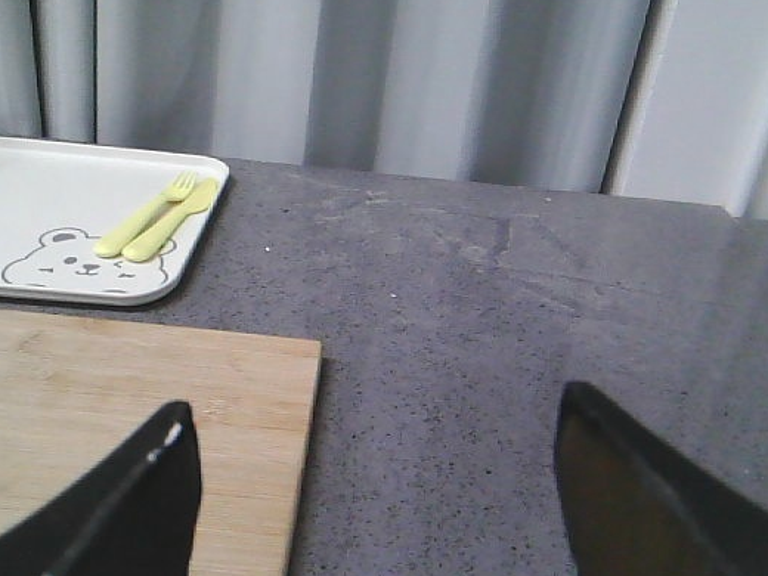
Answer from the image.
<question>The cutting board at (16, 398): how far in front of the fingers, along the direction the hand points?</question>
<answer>24.1 cm.</answer>
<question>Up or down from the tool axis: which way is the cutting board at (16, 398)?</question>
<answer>Down.</answer>
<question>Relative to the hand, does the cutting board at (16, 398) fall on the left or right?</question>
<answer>Left.</answer>
